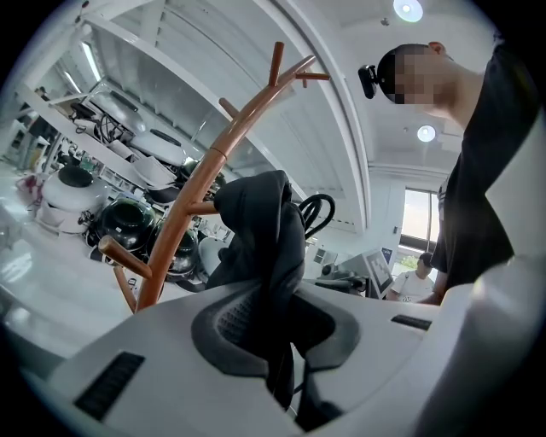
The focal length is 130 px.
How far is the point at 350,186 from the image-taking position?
1834 mm

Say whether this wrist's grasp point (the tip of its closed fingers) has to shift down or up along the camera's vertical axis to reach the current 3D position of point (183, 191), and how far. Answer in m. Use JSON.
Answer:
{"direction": "up", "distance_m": 0.088}

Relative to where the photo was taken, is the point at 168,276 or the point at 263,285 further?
the point at 168,276

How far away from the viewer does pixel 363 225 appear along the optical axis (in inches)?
119.93

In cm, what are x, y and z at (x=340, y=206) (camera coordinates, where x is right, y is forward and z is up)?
(167.1, 310.3, 28.2)

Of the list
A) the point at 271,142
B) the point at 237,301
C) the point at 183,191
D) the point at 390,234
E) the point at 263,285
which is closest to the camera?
the point at 237,301

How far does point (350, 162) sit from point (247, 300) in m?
1.808

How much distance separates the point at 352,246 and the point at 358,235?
39.5 cm

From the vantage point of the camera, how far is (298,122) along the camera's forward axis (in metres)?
1.464

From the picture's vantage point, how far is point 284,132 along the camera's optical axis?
1.721 meters

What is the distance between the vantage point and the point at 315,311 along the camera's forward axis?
0.065 metres

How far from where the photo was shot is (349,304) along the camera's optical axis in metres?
0.062

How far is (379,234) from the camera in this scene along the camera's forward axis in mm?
3245

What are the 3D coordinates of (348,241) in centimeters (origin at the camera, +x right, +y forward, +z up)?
(221.2, 359.2, -73.0)

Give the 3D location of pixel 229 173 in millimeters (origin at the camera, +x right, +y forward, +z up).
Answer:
(-442, 1159, 422)

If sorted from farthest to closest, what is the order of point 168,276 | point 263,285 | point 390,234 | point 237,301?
point 390,234 → point 168,276 → point 263,285 → point 237,301

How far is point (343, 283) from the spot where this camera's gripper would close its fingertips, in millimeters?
102

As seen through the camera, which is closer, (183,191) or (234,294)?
(234,294)

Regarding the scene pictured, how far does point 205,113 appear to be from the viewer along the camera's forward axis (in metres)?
0.503

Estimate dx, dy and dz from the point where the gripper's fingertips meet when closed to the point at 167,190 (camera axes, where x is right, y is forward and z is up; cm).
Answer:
(-38.1, 25.8, 14.8)

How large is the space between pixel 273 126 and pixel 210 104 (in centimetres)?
154.6

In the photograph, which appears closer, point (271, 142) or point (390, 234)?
point (271, 142)

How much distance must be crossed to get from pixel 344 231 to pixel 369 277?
416.8 centimetres

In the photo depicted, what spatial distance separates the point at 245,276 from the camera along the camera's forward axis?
0.099 meters

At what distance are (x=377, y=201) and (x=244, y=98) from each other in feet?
14.861

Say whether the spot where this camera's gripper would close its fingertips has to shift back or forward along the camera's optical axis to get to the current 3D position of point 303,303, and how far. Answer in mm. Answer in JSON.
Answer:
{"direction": "back", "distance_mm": 37}

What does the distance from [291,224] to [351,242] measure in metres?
4.197
